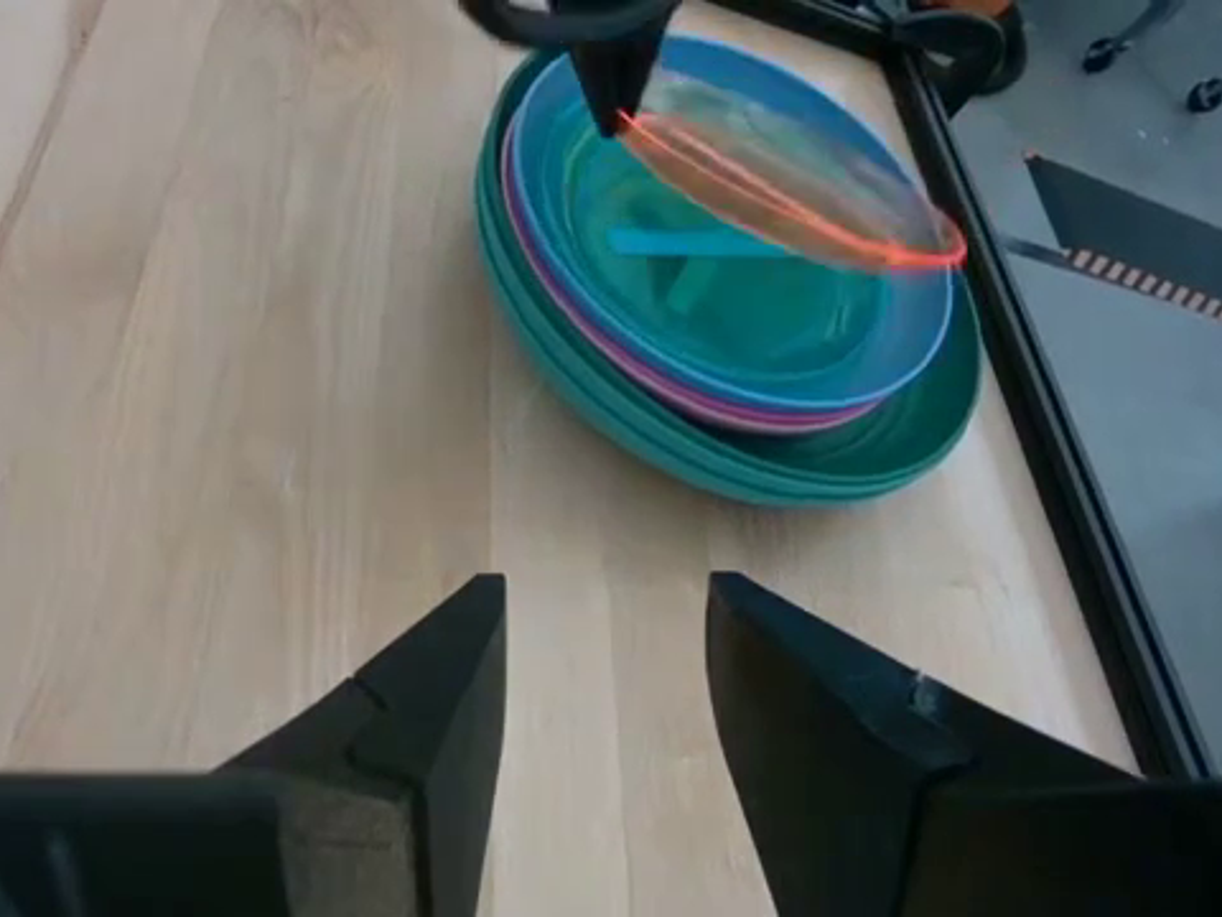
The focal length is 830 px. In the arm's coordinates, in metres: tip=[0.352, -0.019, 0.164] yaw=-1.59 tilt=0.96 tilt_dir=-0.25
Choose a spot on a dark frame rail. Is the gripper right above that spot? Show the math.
Dark frame rail: pixel (1029, 434)
Going straight down, the gripper lands at: (376, 820)
Offset right in the picture: about 0.326 m
Offset up in the picture: about 0.206 m
Picture right, in the arm's axes = (cos(yaw), sin(yaw)) = (cos(-1.59), sin(-1.59)) = (-0.019, -1.000)
Picture up, in the arm's axes = (-sin(yaw), cos(yaw)) = (1.000, -0.019)
Move = offset right * picture right + offset up * picture up = 0.326 * (-0.019, -1.000) + 0.206 * (1.000, -0.019) = (0.200, -0.330) m
Target = tip + move = (0.352, -0.019) + (0.200, -0.330) = (0.552, -0.349) m
Length of the move = sqrt(0.200^2 + (-0.330)^2) = 0.386 m
Lined up (within 0.02 m)? 0.386 >= 0.02, so no
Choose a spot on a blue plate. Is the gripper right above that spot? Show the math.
Blue plate: pixel (851, 345)
Going straight down, the gripper lands at: (376, 820)
Offset right in the picture: about 0.164 m
Offset up in the picture: about 0.178 m
Picture right, in the arm's axes = (cos(yaw), sin(yaw)) = (cos(-1.59), sin(-1.59)) = (-0.019, -1.000)
Picture up, in the arm's axes = (-sin(yaw), cos(yaw)) = (1.000, -0.019)
Move = offset right * picture right + offset up * picture up = 0.164 * (-0.019, -1.000) + 0.178 * (1.000, -0.019) = (0.175, -0.167) m
Target = tip + move = (0.352, -0.019) + (0.175, -0.167) = (0.527, -0.186) m
Length of the move = sqrt(0.175^2 + (-0.167)^2) = 0.242 m
Lined up (within 0.02 m)? 0.242 >= 0.02, so no
